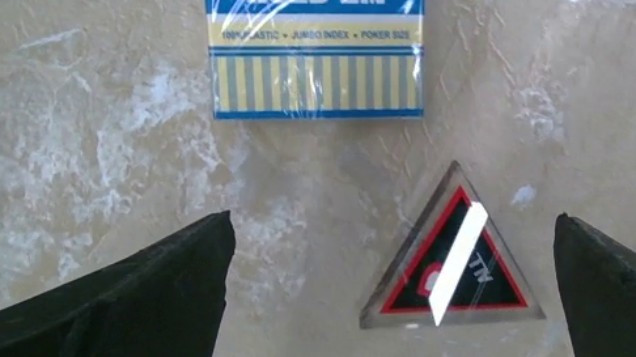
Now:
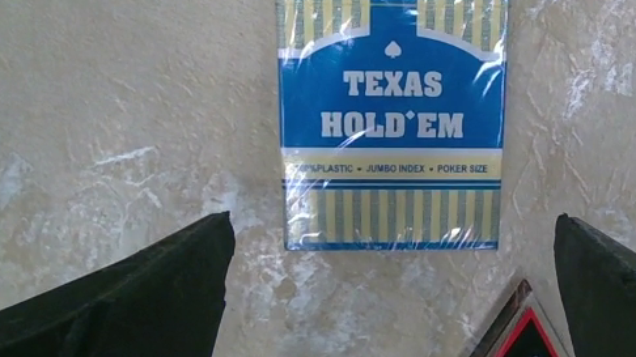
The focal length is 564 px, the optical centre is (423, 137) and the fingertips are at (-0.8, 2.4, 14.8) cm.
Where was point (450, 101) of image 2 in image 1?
out of view
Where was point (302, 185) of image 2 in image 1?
[229, 52]
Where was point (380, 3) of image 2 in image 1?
out of view
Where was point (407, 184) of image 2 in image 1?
[332, 50]
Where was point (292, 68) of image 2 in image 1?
out of view
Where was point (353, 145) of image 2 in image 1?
[279, 12]
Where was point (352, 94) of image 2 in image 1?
out of view
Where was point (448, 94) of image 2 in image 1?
out of view
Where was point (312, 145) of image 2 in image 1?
[237, 12]
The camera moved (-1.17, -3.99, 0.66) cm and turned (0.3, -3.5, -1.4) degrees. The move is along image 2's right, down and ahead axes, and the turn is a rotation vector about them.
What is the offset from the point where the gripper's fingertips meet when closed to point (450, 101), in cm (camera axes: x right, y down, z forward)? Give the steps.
Match in image 1: out of view, so can't triangulate
Estimated depth ≈ 16.1 cm
Right of the camera = (x − centre x) × depth / focal length = (450 − 423) × 16.1 / 564 = 0.8 cm
Down from the camera = (y − centre y) × depth / focal length = (101 − 137) × 16.1 / 564 = -1.0 cm
Offset = (right, down, depth) − fingertips = (0.8, -1.0, 16.1) − (-0.8, 2.4, 14.8) = (1.6, -3.4, 1.3) cm
Between the fingers? no
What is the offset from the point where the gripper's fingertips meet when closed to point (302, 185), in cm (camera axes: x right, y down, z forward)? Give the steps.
Match in image 1: (229, 52)
Lens distortion: small
With the camera's turn undone = (229, 52) rotated by (-0.3, 3.5, 1.4) degrees = (269, 52)
Parallax in y = 52 − 185 = -133 px
Pixels from centre = 52 − 137 = -85 px
Depth = (focal length × move down − pixels from centre × move ahead) / parallax = (564 × (-3.99) − (-85) × 0.66) / (-133) = (-2250.36 − (-56.1)) / (-133) = -2194.26 / (-133) = 16.5 cm
Right of the camera = (x − centre x) × depth / focal length = (302 − 423) × 16.5 / 564 = -3.5 cm
Down from the camera = (y − centre y) × depth / focal length = (185 − 137) × 16.5 / 564 = 1.4 cm
Offset = (right, down, depth) − fingertips = (-3.5, 1.4, 16.5) − (-0.8, 2.4, 14.8) = (-2.7, -1.0, 1.7) cm
Between the fingers? no
